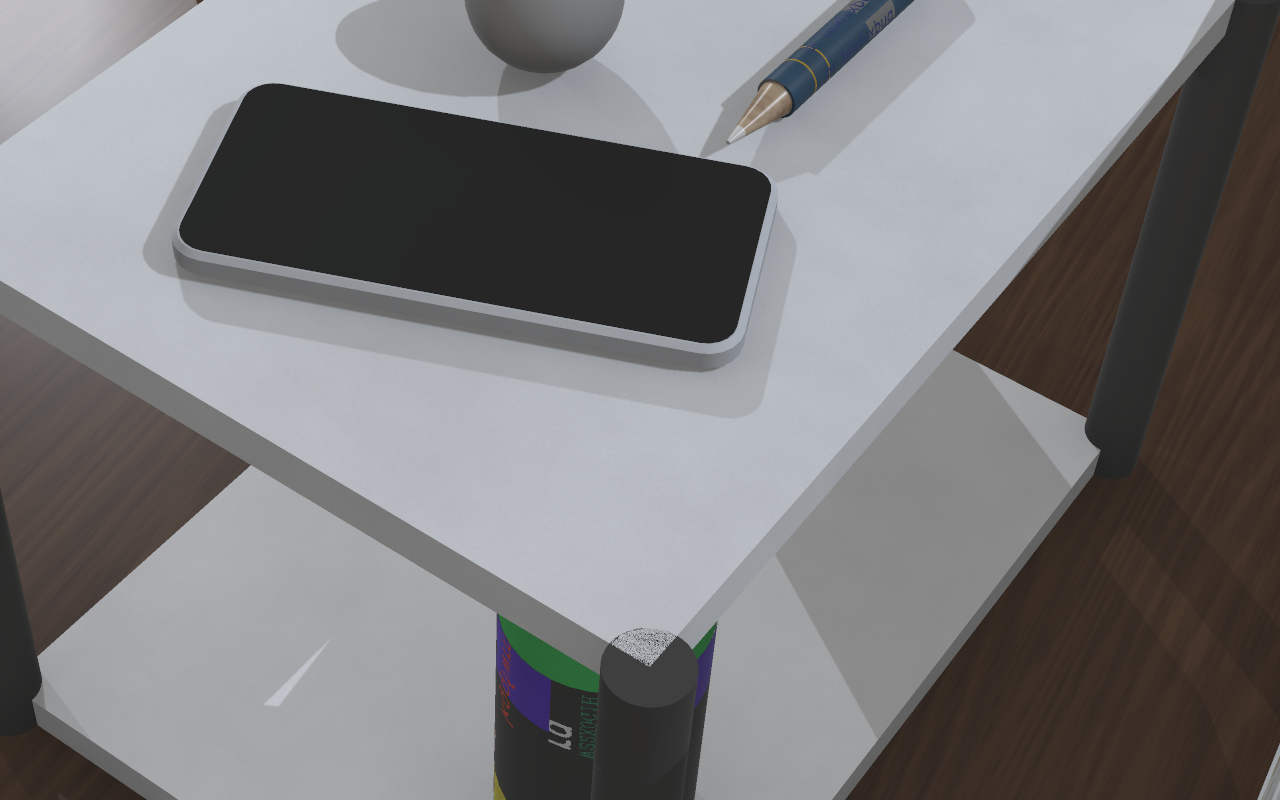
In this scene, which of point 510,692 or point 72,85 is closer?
point 510,692

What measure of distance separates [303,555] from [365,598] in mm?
27

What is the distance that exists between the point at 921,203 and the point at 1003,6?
90 mm

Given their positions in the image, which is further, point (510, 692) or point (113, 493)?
point (113, 493)

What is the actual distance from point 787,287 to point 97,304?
169mm

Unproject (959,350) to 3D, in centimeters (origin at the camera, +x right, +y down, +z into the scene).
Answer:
(11.8, -1.8, 86.8)

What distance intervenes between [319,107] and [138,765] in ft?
0.728

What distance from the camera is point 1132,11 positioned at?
671mm

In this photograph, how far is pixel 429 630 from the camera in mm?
751

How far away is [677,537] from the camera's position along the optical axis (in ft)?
1.736

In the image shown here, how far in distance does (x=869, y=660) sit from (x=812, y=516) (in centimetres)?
6.1

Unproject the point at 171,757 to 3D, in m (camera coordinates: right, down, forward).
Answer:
(-0.142, 0.108, 0.713)

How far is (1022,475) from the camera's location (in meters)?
0.810

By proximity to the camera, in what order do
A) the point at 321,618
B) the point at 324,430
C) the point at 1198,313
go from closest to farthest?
the point at 324,430
the point at 321,618
the point at 1198,313

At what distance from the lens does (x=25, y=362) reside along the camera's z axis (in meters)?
0.838

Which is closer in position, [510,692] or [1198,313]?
[510,692]

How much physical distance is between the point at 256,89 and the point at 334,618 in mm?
204

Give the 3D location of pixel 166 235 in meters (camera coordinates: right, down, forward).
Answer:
(-0.118, -0.041, 0.586)

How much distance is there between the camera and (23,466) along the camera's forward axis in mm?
805

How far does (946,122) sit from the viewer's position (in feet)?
2.076

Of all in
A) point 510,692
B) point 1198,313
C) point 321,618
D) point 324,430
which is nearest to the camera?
point 324,430

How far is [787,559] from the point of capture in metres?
0.779

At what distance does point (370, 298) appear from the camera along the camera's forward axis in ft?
1.867
